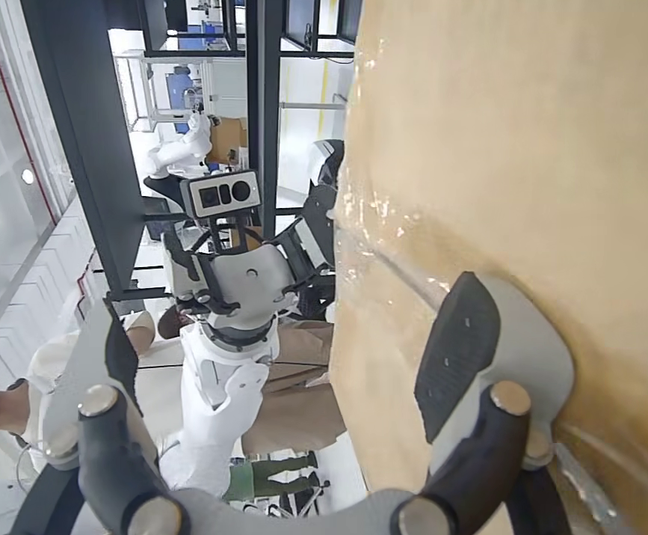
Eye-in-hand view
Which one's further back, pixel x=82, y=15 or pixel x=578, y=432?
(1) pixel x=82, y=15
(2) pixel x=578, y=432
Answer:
1
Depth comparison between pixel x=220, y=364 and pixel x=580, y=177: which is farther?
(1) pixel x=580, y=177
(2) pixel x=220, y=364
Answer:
2
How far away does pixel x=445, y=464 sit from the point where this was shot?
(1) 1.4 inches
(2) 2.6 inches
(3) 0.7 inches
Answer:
2
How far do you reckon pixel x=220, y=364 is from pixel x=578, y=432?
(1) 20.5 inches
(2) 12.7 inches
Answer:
2
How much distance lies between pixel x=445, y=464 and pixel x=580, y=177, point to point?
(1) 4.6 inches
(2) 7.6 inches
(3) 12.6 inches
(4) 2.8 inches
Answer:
4
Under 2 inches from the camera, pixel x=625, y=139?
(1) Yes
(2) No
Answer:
2
